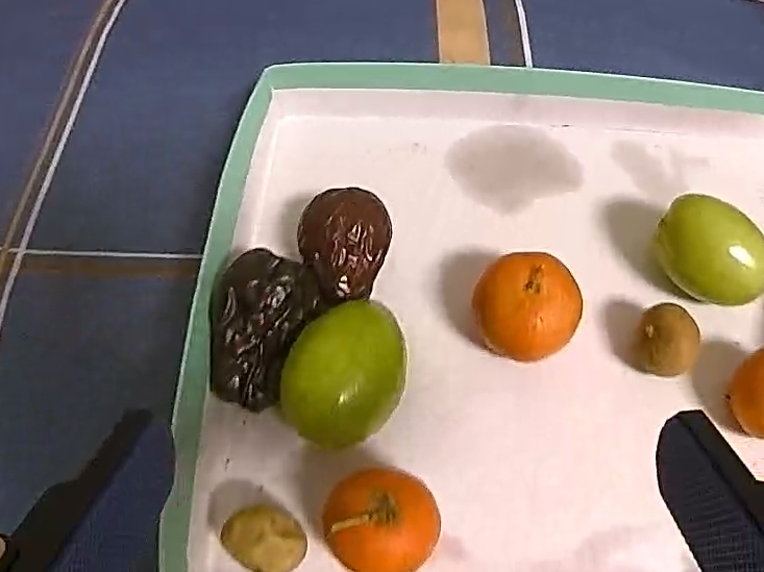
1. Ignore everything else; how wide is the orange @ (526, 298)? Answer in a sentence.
The estimated width of the orange @ (526, 298) is 3.6 centimetres.
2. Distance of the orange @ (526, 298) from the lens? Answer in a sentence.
From the viewpoint of this photo, the orange @ (526, 298) is 20.9 centimetres away.
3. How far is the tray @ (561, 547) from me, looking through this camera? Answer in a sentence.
By my estimate, the tray @ (561, 547) is 19.0 centimetres from the camera.
